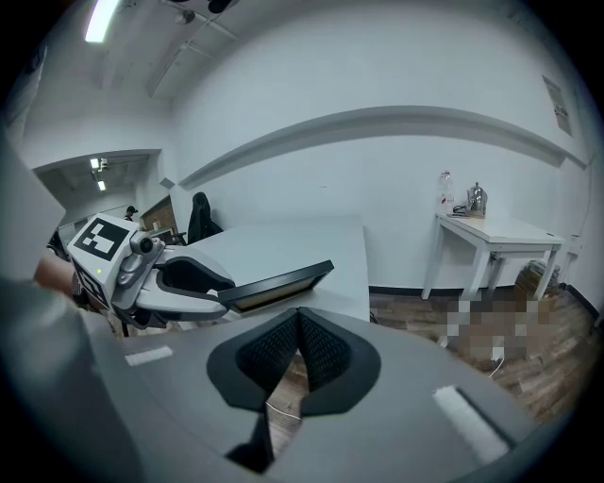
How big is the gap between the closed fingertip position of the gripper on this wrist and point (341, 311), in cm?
14.6

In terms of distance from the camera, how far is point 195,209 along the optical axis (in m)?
1.28

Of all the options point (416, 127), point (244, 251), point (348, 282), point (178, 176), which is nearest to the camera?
point (348, 282)

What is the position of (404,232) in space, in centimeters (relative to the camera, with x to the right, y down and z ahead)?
(76.4, -6.1, 94.1)

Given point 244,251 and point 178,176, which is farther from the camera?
point 178,176

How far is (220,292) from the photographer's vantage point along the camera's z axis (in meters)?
0.14

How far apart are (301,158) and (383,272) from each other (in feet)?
3.80

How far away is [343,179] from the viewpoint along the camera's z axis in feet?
3.26

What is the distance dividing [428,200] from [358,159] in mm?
588

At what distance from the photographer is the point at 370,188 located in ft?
3.08

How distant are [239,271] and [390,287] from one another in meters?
1.25

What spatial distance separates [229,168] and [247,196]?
399 millimetres

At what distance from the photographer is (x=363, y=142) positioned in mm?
845

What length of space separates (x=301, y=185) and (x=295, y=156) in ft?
0.81

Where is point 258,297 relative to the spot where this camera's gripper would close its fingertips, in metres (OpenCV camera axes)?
(-0.050, 0.020, 0.064)

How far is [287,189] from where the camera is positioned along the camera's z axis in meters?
1.18

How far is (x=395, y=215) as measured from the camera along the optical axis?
0.93 m

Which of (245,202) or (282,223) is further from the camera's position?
(245,202)

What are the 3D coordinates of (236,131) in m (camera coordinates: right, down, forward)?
(-0.593, -0.974, 1.020)

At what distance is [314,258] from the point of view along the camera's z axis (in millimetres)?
424

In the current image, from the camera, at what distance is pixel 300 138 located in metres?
0.99

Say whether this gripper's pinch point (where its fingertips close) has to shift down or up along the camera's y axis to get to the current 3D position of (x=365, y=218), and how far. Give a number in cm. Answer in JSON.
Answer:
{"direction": "up", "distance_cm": 22.2}

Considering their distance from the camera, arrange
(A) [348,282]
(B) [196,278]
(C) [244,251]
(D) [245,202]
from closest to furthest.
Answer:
(B) [196,278]
(A) [348,282]
(C) [244,251]
(D) [245,202]

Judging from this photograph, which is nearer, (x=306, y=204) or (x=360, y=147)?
(x=360, y=147)

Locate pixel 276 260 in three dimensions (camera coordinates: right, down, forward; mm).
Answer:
(-82, 64, 440)

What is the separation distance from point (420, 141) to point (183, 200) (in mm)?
2859

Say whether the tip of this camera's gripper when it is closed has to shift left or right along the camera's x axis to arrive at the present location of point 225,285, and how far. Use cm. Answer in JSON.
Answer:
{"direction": "left", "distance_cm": 9.2}
